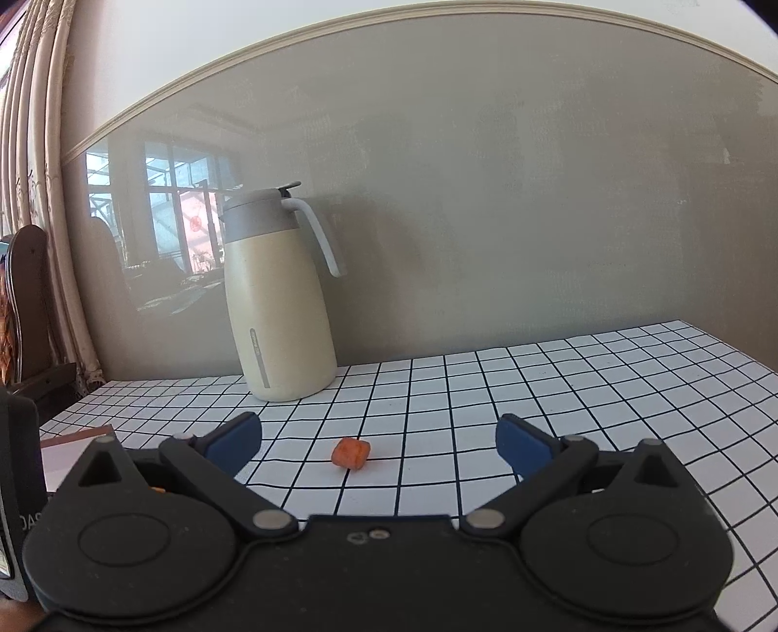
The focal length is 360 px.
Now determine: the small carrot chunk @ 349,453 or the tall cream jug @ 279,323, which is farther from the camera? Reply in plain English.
Seen from the camera, of the small carrot chunk @ 349,453 and the tall cream jug @ 279,323 the further one is the tall cream jug.
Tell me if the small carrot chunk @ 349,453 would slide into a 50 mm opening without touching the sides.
Yes
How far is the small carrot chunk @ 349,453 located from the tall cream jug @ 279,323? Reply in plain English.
The distance separating the small carrot chunk @ 349,453 and the tall cream jug @ 279,323 is roughly 200 mm.
